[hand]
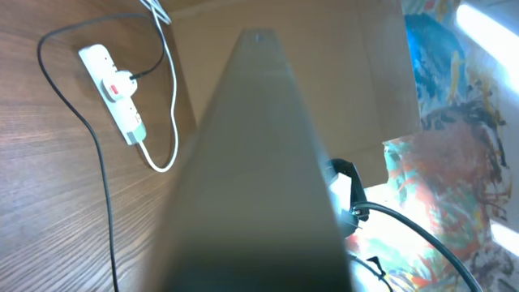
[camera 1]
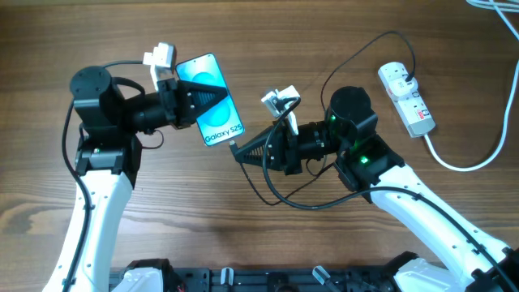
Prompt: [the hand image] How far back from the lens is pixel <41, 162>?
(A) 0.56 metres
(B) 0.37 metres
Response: B

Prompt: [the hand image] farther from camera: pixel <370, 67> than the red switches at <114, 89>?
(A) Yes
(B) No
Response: A

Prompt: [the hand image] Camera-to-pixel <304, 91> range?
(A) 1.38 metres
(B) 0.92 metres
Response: B

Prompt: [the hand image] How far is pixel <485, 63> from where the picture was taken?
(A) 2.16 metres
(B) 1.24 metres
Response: A

